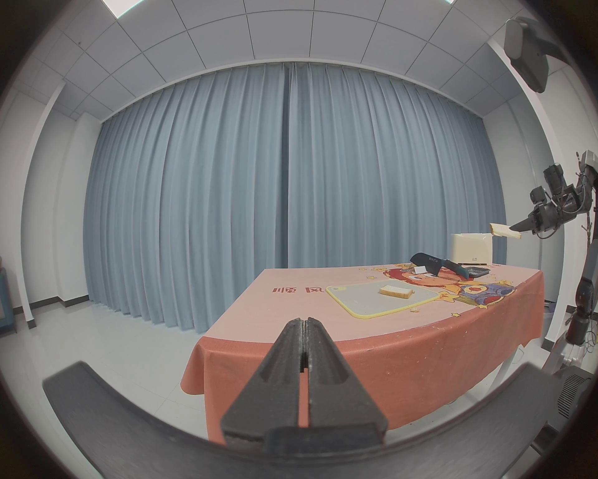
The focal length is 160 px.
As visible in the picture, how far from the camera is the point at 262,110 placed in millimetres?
1244

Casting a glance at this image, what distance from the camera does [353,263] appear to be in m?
1.283

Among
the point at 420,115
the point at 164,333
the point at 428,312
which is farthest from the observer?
the point at 420,115

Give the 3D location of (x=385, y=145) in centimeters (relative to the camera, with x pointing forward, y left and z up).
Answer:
(128.5, -81.2, 88.5)

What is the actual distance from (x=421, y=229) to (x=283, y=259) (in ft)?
4.278

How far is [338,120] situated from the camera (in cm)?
126.5

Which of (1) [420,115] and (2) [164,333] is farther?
(1) [420,115]

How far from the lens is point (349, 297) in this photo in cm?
37.4

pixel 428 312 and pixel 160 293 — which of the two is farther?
pixel 160 293

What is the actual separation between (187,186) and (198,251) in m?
0.593

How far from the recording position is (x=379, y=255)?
128.6cm

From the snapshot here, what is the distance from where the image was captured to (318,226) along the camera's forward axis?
4.129 feet

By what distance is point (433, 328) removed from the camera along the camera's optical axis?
19.5 cm

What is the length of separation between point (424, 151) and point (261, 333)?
6.622 ft

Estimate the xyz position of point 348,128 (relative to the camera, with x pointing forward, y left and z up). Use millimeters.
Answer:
(1275, -458, 1017)

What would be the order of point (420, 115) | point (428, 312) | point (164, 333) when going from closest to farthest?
point (428, 312), point (164, 333), point (420, 115)

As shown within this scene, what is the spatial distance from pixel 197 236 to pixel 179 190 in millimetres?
472

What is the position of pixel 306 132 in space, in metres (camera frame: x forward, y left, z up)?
(1.262, -0.062, 0.933)

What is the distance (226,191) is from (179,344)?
4.657 feet

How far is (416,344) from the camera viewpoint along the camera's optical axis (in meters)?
0.183

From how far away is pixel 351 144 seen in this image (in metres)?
1.275

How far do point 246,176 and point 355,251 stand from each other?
1.076m

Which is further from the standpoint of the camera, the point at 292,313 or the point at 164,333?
the point at 164,333
